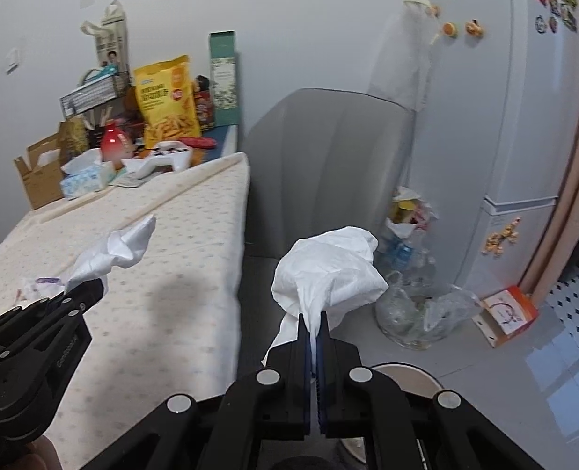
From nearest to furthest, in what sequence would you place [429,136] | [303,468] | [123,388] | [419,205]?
[123,388]
[303,468]
[429,136]
[419,205]

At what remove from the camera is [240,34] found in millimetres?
852

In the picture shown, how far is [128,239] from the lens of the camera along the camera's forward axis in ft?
0.61

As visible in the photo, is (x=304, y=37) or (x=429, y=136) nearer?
(x=304, y=37)

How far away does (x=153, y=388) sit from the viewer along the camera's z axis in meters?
0.23

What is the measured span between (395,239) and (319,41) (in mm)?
814

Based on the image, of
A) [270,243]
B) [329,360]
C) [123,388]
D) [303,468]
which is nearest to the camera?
[329,360]

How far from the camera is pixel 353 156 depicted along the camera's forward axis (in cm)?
54.1

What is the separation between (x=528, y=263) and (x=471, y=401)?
26.89 inches

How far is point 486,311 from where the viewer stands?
0.98 m

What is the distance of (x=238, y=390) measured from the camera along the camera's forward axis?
70mm

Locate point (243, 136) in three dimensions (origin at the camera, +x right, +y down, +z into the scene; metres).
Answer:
(-0.182, -0.384, 1.071)

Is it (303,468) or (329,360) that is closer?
(329,360)

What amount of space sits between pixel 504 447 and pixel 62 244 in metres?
0.64

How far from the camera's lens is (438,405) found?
0.06 m

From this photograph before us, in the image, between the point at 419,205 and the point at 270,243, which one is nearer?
the point at 270,243

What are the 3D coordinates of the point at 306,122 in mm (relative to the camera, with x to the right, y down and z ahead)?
(38, -270, 655)

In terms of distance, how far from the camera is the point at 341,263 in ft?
0.46

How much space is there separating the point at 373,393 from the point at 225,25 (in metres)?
1.14

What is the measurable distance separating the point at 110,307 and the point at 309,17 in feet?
3.55

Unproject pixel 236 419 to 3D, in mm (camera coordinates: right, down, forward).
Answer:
(-14, 45, 59)

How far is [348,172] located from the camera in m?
0.55

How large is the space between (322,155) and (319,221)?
0.15m
